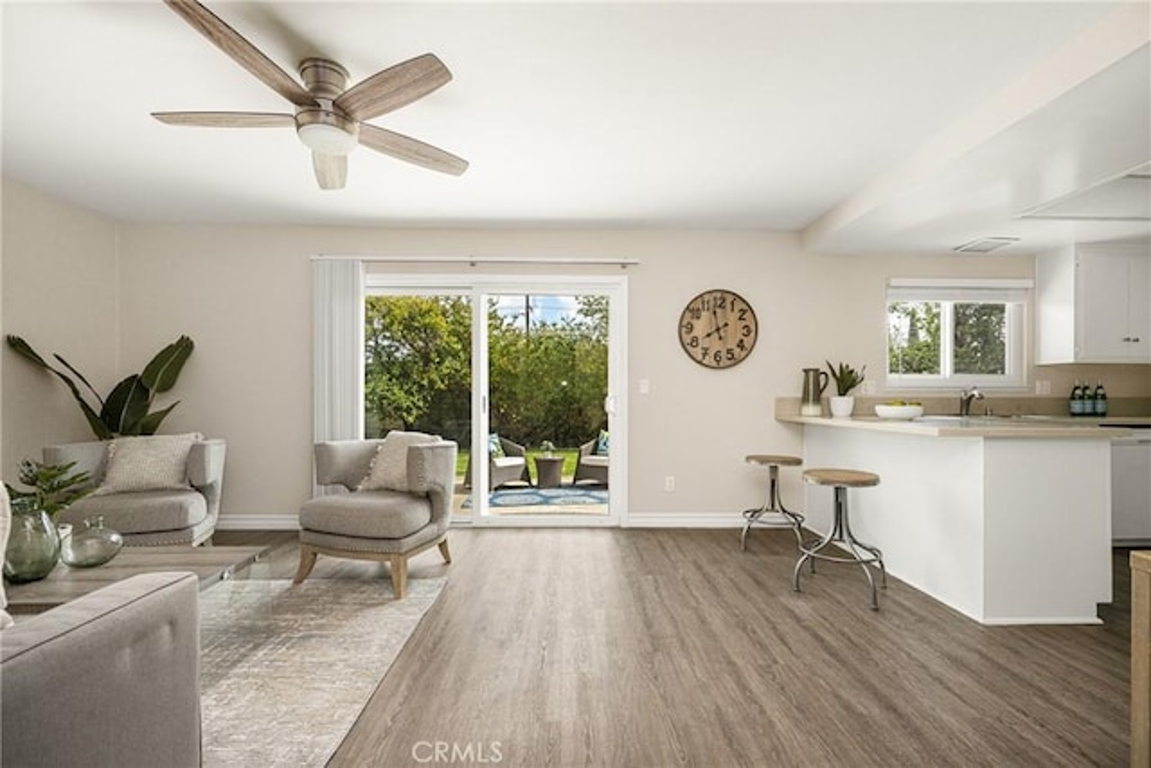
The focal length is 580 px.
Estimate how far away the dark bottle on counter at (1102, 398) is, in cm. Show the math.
Endpoints: (1100, 382), (1100, 416)
Actual size ~ 28.0 cm
Apparent size = 416 - 382 = 34 px
Distance from the camera = focal length * actual size / apparent size = 580 * 28.0 / 34 = 477.6 cm
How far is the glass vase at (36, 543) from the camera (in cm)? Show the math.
Endpoints: (33, 504), (23, 584)
Actual size ~ 28.0 cm
Apparent size = sqrt((33 - 23)**2 + (584 - 504)**2) = 81 px
Distance from the camera = focal length * actual size / apparent size = 580 * 28.0 / 81 = 200.5 cm
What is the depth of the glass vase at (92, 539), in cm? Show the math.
Endpoints: (62, 543), (124, 543)
Actual size ~ 23.6 cm
Apparent size = 124 - 62 = 62 px
Distance from the camera = focal length * actual size / apparent size = 580 * 23.6 / 62 = 220.8 cm
